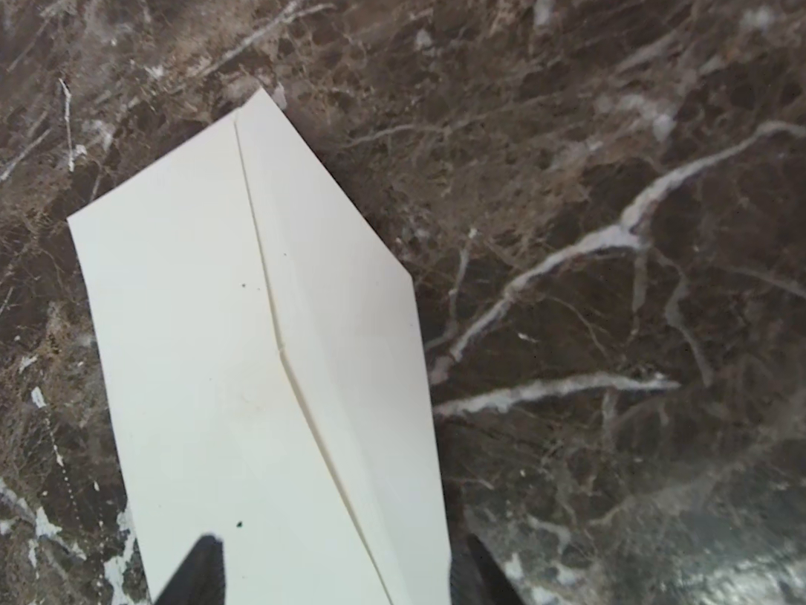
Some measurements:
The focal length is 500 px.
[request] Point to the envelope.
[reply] (241, 368)
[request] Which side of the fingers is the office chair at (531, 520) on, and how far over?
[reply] Not in view
